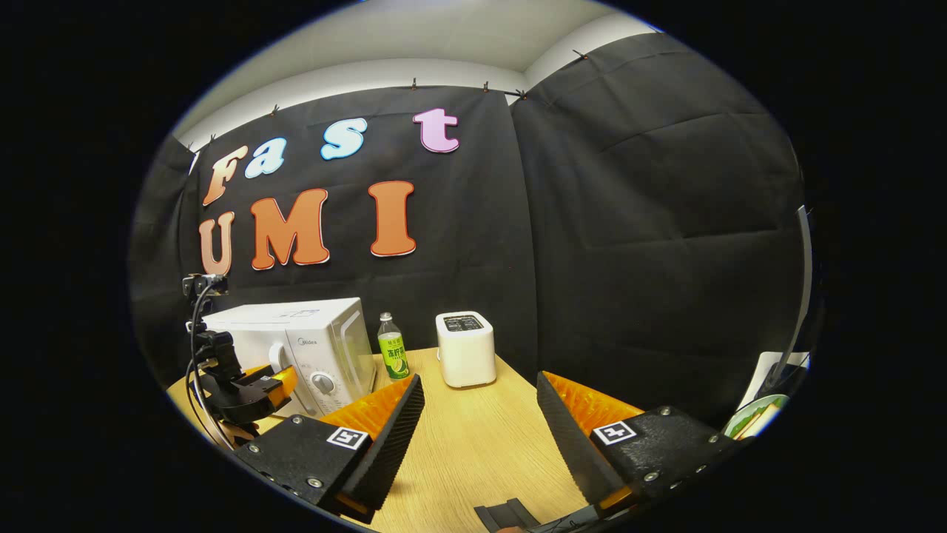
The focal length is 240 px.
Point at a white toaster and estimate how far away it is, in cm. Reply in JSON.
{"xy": [464, 348], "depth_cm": 48.7}
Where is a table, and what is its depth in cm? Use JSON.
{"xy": [473, 451], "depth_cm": 27.1}
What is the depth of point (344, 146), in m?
0.749
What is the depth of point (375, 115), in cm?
78.1
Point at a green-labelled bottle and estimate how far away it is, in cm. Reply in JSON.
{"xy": [392, 354], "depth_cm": 52.2}
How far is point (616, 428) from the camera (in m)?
0.062
